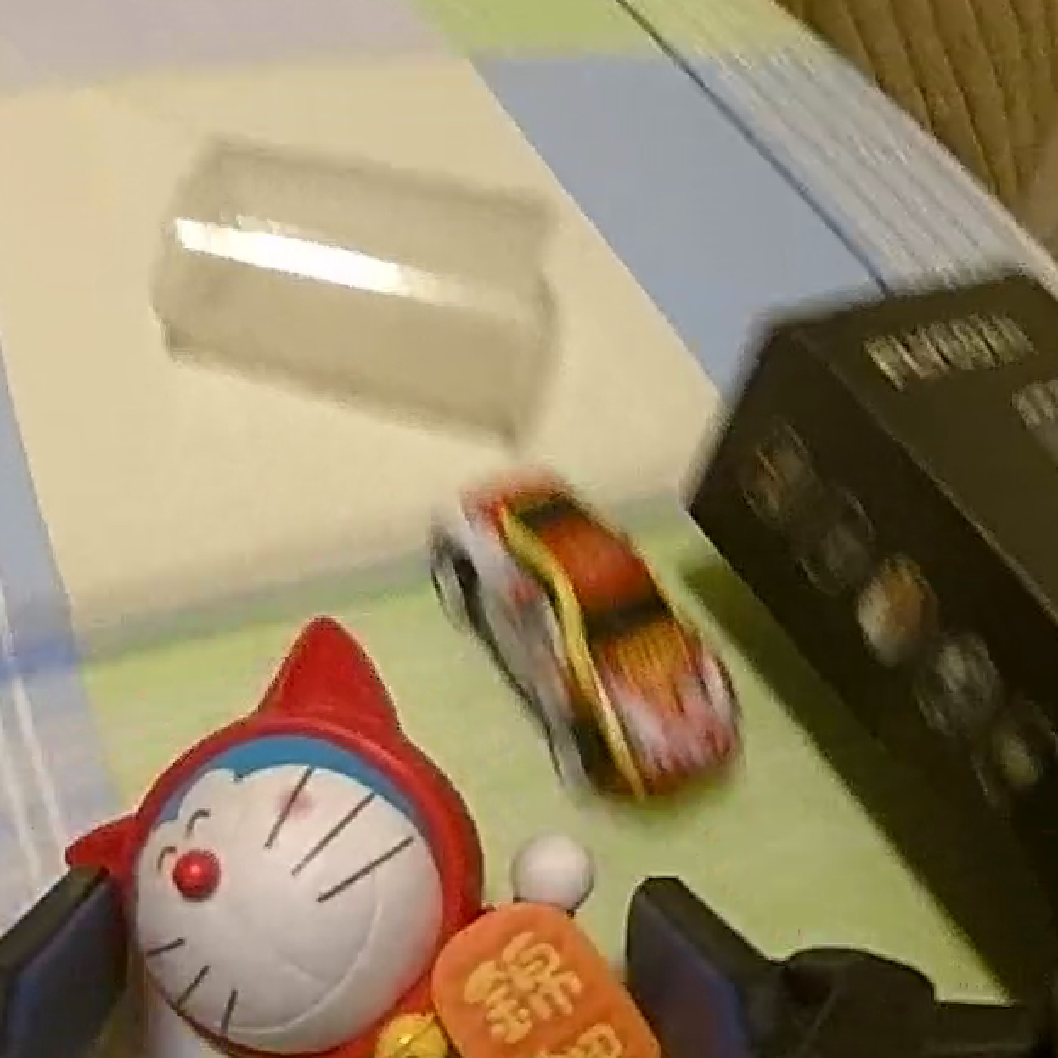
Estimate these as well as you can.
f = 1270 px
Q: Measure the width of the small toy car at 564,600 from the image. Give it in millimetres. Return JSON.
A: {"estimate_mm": 29}
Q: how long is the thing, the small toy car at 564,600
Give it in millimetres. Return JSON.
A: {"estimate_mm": 62}
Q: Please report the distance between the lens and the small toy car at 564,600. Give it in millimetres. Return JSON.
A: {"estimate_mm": 202}
